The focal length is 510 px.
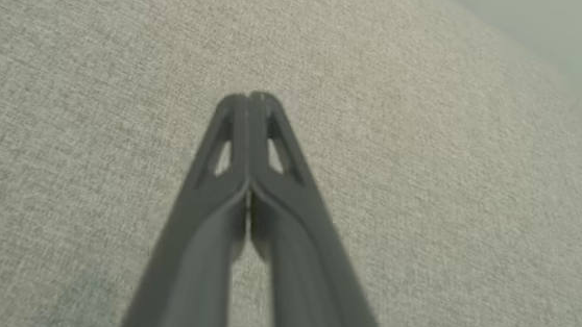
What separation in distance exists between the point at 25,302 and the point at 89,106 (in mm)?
66

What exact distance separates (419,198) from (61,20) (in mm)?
173

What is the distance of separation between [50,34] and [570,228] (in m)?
0.286

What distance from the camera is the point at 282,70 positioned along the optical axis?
0.772 feet

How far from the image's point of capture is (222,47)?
22.0cm

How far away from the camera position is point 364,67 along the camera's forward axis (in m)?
0.277

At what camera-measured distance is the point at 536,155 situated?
0.331 metres

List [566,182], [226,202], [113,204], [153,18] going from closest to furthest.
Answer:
[226,202]
[113,204]
[153,18]
[566,182]

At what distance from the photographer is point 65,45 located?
0.175 m

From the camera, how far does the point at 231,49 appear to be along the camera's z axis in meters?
0.223

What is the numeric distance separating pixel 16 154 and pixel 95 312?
0.053 meters

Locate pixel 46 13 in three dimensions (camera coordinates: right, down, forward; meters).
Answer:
(-0.091, -0.056, 0.176)

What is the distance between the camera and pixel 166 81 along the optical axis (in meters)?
0.193

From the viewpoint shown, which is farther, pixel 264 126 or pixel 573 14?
pixel 573 14

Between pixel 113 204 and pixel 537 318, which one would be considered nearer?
pixel 113 204

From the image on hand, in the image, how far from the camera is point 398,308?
20.6cm

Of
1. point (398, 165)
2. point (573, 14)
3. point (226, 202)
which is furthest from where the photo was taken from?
point (573, 14)

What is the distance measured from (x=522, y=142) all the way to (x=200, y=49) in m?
0.219

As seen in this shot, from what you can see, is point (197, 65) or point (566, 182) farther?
point (566, 182)

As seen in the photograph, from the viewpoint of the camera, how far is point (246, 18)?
0.240 m

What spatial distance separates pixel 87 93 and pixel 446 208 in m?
0.170

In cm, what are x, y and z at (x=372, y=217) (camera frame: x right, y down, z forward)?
(3.4, 2.1, 22.1)

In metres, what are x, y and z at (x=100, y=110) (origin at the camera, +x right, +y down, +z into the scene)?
(-0.065, -0.018, 0.171)
